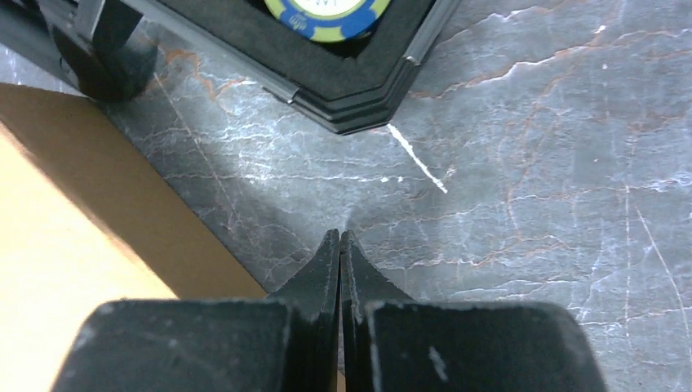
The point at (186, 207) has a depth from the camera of 17 cm.
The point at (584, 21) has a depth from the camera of 14 cm.
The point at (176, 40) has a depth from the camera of 16 cm.
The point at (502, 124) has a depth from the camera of 15 cm.
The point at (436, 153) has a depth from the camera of 15 cm.
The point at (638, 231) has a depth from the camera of 15 cm.
